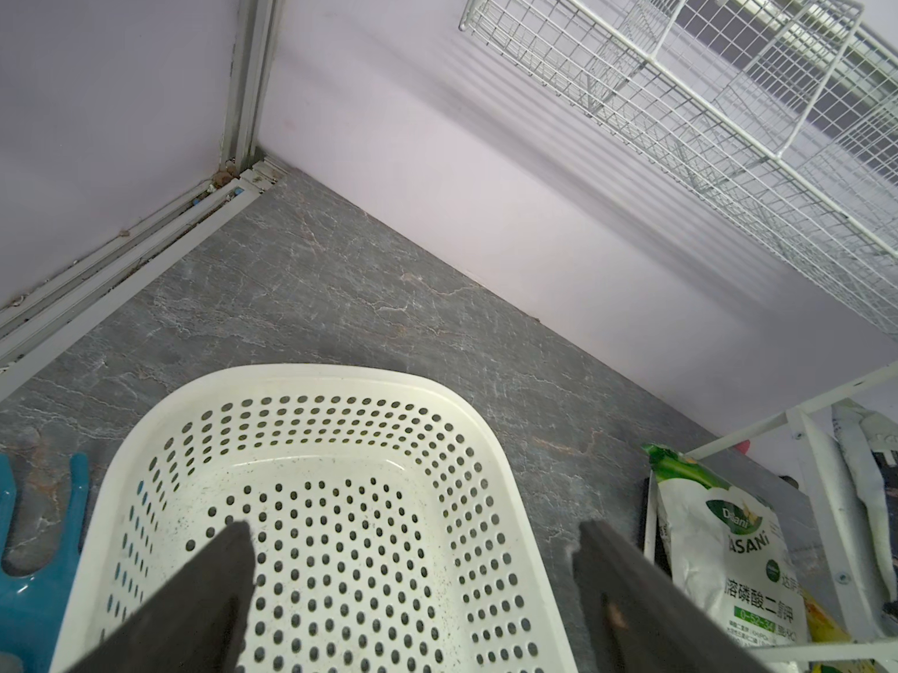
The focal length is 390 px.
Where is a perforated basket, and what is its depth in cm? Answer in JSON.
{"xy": [362, 471], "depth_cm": 32.0}
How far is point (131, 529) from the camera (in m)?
0.190
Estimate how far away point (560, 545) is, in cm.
37.2
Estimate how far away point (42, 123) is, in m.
0.284
